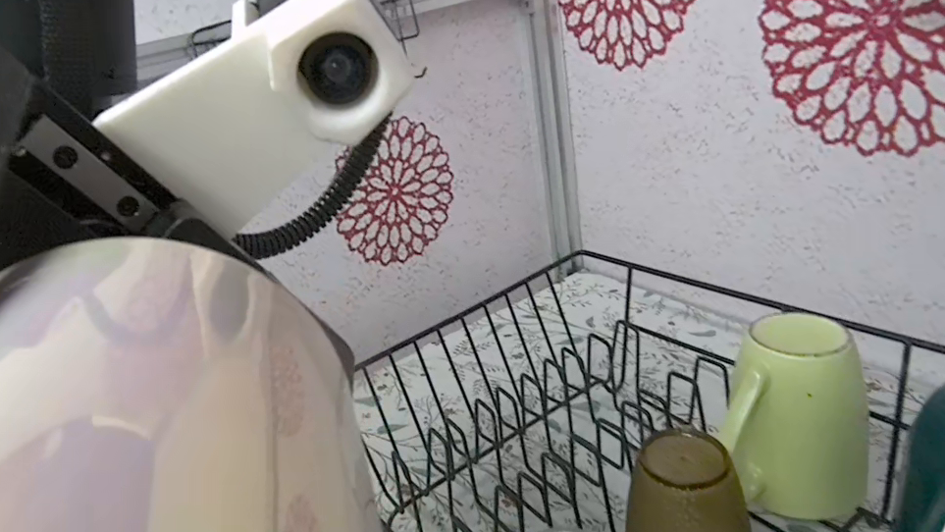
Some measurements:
Q1. Need depth of the yellow-green mug from the camera. Round it. Reply in plain English.
A1. From the lens, the yellow-green mug is about 40 cm away.

Q2. Tell me how wide the yellow-green mug is. Round it. Reply in plain English.
A2. The yellow-green mug measures 8 cm across.

Q3. what is distance of the dish rack located at (541, 412) to the camera
Round it. Reply in plain English.
A3. The camera is separated from the dish rack located at (541, 412) by 62 cm.

